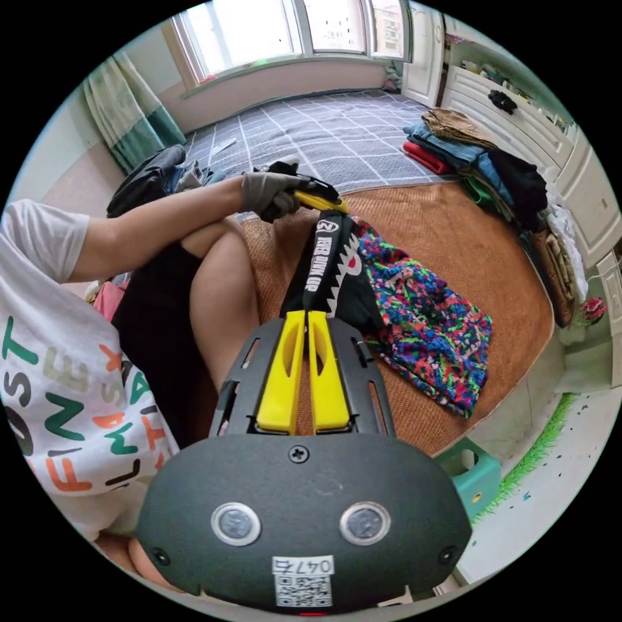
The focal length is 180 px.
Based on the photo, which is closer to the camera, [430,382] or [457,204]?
[430,382]

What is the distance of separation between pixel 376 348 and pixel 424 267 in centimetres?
27.5

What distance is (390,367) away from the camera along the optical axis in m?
0.369

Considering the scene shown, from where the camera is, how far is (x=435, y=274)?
0.393m

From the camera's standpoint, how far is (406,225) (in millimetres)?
480

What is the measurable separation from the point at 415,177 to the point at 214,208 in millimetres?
759

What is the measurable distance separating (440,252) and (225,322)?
0.591m

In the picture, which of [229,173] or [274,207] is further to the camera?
[229,173]

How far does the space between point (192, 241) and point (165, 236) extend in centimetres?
5.6

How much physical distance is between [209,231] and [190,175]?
0.388 metres

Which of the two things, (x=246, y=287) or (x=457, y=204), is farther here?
(x=457, y=204)

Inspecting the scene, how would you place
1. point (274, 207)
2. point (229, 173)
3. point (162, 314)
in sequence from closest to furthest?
point (162, 314) < point (274, 207) < point (229, 173)

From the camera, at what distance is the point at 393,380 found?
360 millimetres

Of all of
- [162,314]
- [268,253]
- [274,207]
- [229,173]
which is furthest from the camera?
[229,173]

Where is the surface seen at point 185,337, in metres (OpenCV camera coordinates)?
(-0.253, 0.042, 0.307)

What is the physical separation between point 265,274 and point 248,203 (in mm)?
186

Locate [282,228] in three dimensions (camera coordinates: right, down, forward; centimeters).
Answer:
(-9.2, -26.0, 49.6)

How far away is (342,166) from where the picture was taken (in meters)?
0.583

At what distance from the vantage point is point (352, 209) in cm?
50.3

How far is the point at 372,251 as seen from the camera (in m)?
0.429

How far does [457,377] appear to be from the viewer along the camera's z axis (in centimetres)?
33.1

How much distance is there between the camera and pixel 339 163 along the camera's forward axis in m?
0.589

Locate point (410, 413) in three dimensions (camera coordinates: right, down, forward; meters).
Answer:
(0.216, 0.214, 0.338)
